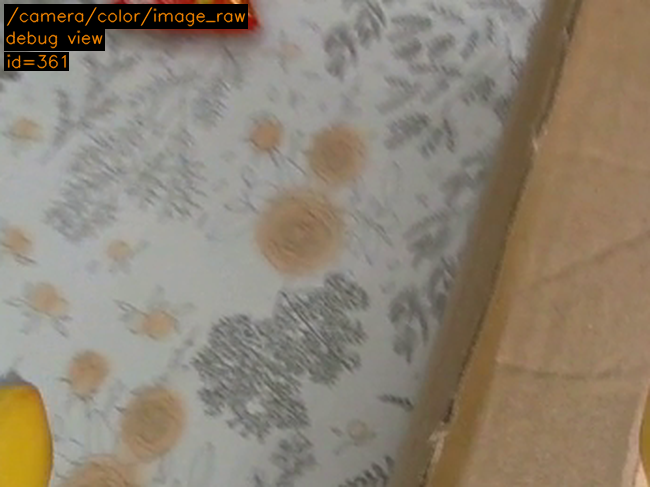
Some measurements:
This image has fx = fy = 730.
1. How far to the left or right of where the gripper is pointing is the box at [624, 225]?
Right by 62 mm.
